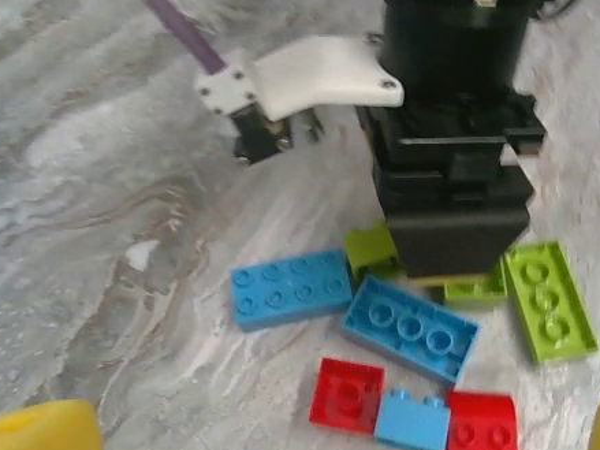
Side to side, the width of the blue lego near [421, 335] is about 3.4 centimeters.
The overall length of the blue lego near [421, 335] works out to 6.4 centimeters.
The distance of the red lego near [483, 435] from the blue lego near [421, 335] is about 5.6 centimeters.
